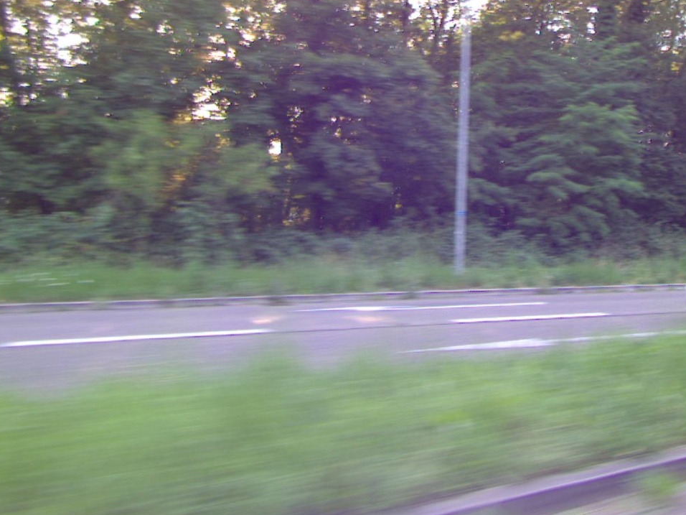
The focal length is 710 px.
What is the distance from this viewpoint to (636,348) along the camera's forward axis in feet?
19.3

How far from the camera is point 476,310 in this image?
11.7 metres

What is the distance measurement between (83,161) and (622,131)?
16.7 m

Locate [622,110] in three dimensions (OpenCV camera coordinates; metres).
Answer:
(9.05, -4.57, 22.01)

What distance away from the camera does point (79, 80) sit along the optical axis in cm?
1971

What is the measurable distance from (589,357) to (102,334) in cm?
602

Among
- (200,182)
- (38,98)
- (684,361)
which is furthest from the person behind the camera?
(38,98)

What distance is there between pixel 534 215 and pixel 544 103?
22.5 ft

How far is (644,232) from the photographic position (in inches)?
1015

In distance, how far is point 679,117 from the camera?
31865 mm

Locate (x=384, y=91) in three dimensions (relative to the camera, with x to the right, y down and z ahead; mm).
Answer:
(1186, -4496, 19721)

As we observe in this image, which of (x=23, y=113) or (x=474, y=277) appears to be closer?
(x=474, y=277)

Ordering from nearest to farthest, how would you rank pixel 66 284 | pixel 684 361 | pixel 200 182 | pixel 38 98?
pixel 684 361 < pixel 66 284 < pixel 200 182 < pixel 38 98

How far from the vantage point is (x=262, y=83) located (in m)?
19.6

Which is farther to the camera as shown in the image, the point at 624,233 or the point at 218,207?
the point at 624,233

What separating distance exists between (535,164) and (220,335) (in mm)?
17923

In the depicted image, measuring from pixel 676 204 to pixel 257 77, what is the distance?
17.7 meters

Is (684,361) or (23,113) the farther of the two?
(23,113)

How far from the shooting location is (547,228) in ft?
77.1

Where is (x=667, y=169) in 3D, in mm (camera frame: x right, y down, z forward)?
(13365, -3433, 27939)

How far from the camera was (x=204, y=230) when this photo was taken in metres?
18.8

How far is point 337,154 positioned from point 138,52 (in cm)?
635

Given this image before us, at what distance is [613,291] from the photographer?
49.5ft
